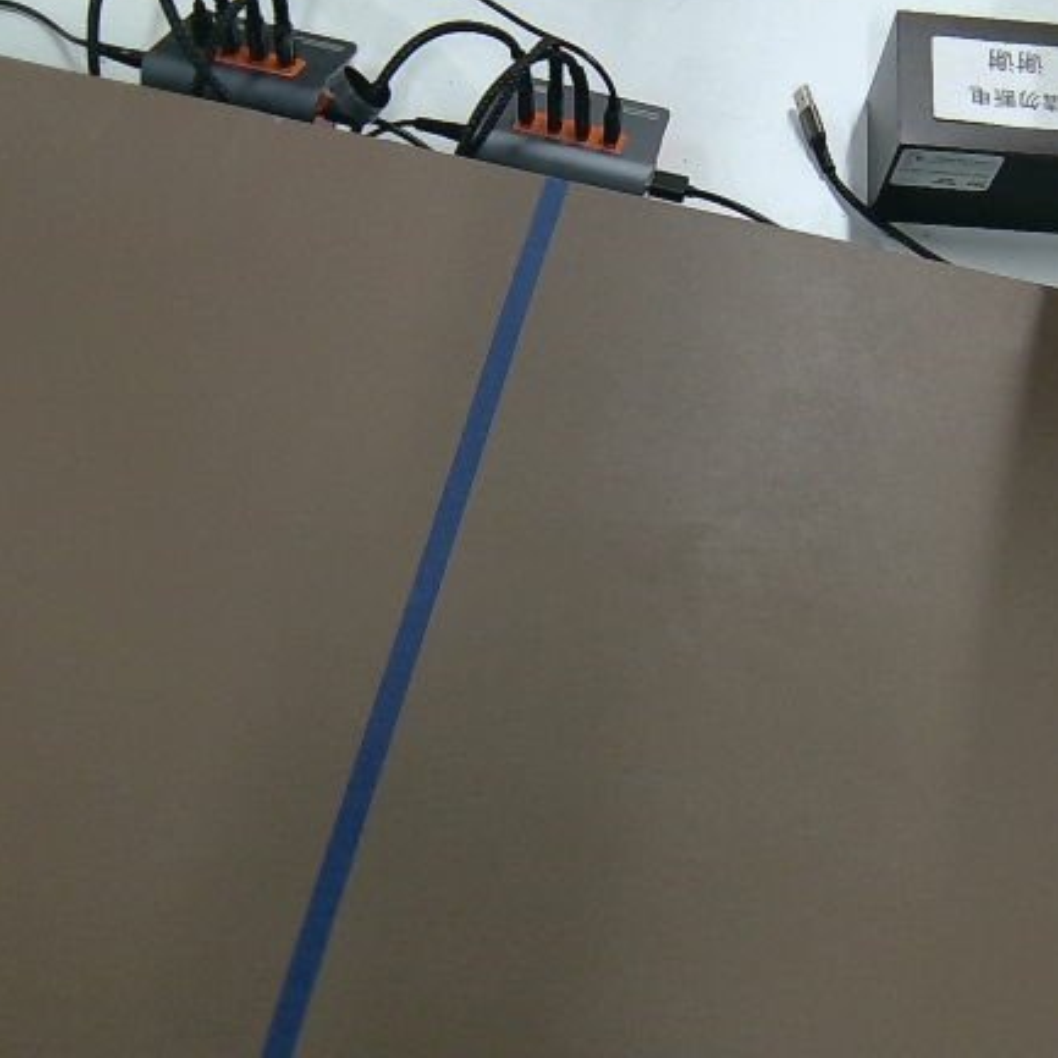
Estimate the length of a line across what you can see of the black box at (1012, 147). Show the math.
Physical size ≈ 10.1 cm
Endpoints: (1005, 228), (1023, 24)
Size in the image = √((1023 − 1005)² + (228 − 24)²) = 205 px
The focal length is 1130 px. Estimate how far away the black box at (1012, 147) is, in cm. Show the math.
Depth = focal length × physical size / size in the image = 1130 × 10.1 / 205 = 55.7 cm
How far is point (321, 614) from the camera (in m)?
0.418
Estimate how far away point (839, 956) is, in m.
0.388
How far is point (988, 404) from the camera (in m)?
0.460
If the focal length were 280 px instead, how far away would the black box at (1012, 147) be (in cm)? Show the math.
Depth = focal length × physical size / size in the image = 280 × 10.1 / 205 = 13.8 cm
